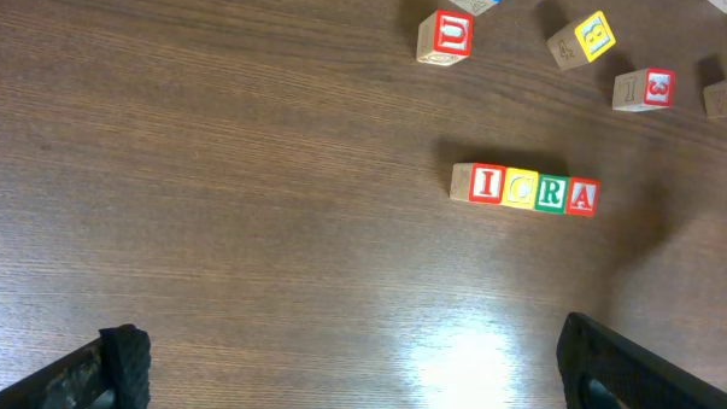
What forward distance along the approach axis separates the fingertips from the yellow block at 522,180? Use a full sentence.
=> The forward distance from the fingertips along the tool axis to the yellow block at 522,180 is 21.8 cm.
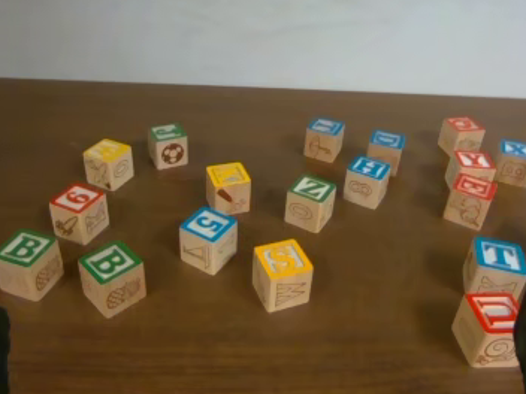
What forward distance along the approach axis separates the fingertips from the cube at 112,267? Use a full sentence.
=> The forward distance from the fingertips along the tool axis to the cube at 112,267 is 16.5 cm.
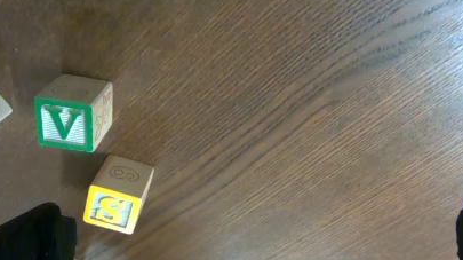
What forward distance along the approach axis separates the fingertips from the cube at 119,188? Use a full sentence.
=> The forward distance from the fingertips along the tool axis to the cube at 119,188 is 9.9 cm.
